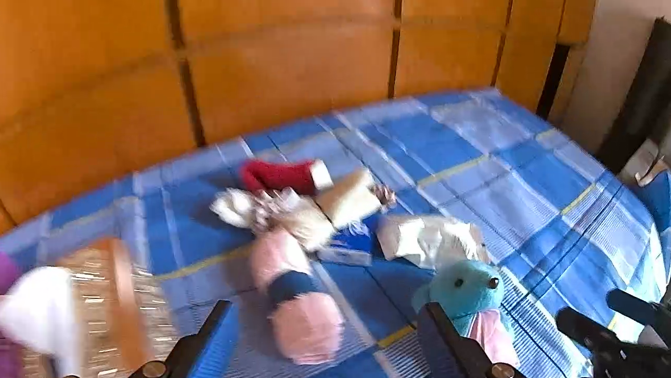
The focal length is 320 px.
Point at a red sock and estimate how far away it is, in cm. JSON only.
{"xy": [278, 174], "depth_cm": 36.7}
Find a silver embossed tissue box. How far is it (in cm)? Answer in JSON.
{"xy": [122, 315], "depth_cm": 15.9}
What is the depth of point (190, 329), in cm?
25.8
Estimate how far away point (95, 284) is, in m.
0.166
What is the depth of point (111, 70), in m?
0.327
